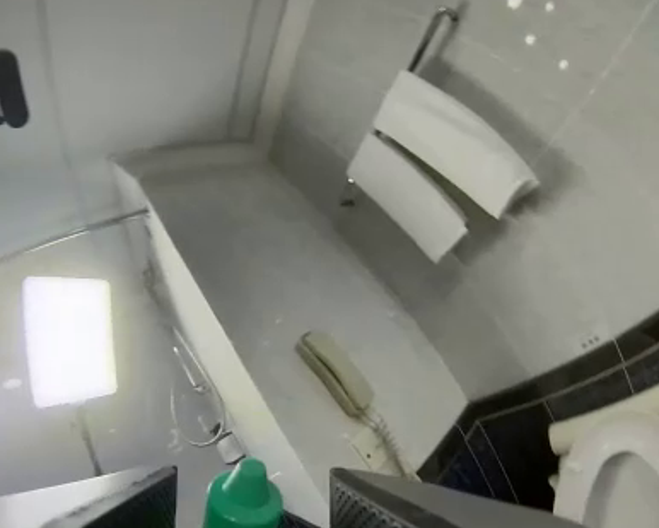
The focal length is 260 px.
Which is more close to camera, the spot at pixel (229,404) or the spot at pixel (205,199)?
It looks like the spot at pixel (229,404) is nearer.
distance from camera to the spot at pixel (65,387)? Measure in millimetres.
441 mm from the camera.
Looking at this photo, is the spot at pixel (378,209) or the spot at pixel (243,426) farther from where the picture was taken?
The spot at pixel (378,209) is the farther one.
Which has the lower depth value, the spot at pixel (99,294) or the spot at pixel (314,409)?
I'd say the spot at pixel (314,409).
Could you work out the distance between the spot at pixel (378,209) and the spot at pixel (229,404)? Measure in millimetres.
About 786 mm.
